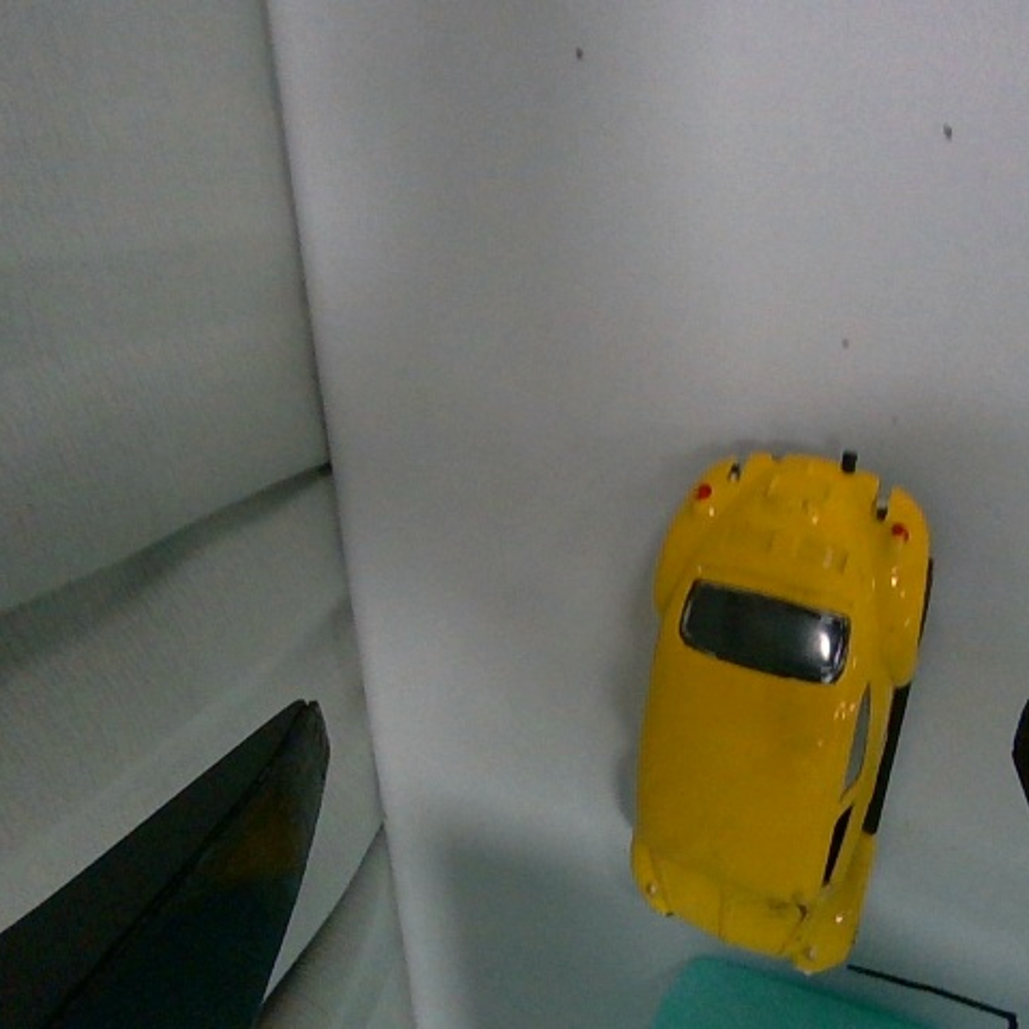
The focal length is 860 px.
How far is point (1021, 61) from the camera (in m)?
0.119
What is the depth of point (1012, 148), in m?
0.123
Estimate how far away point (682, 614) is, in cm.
14.1
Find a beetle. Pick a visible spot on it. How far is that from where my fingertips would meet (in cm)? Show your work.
Where the fingertips would meet: pixel (655, 707), depth ≈ 10.2 cm
Beetle: pixel (774, 719), depth ≈ 13.2 cm
Forward = object depth - fingertip depth = 13.2 - 10.2 = 3.0 cm
Right of the fingertips ≈ 2.1 cm
Down from the fingertips ≈ 0.8 cm
Straight-line distance = sqrt(forward^2 + right^2 + down^2) = sqrt(3.0^2 + 2.1^2 + 0.8^2) = 3.7 cm
